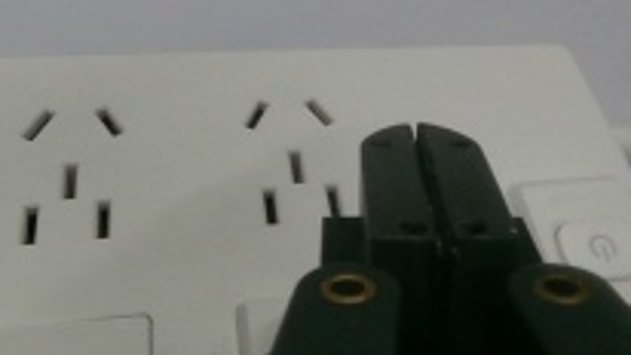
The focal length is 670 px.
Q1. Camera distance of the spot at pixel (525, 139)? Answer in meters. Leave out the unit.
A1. 0.148

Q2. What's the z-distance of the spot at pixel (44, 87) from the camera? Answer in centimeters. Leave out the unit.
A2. 14.0

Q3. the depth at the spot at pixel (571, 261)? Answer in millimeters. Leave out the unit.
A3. 130

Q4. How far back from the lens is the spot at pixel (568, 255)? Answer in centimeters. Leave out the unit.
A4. 13.1

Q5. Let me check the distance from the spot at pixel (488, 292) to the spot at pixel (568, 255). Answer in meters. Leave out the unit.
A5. 0.059

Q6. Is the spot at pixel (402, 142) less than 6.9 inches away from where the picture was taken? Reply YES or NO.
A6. YES

